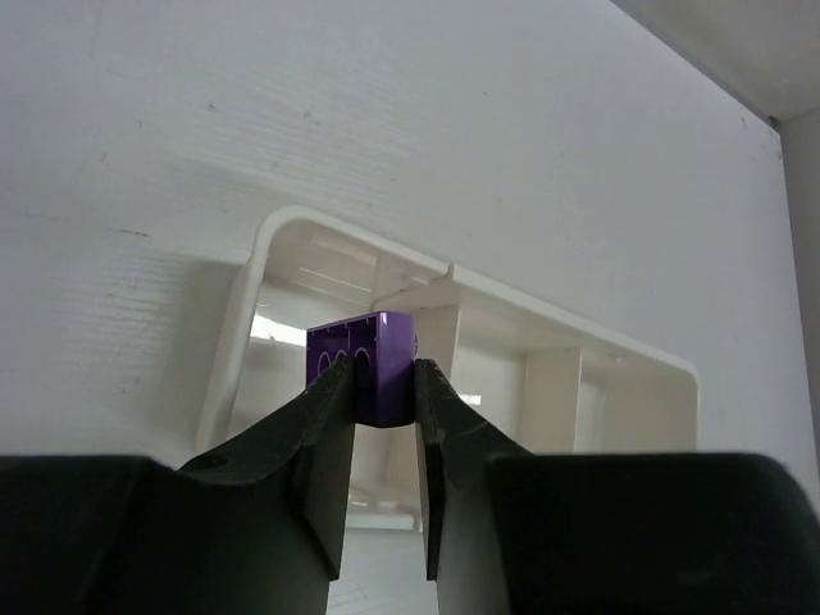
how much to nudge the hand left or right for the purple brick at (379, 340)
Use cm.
0.3 cm left
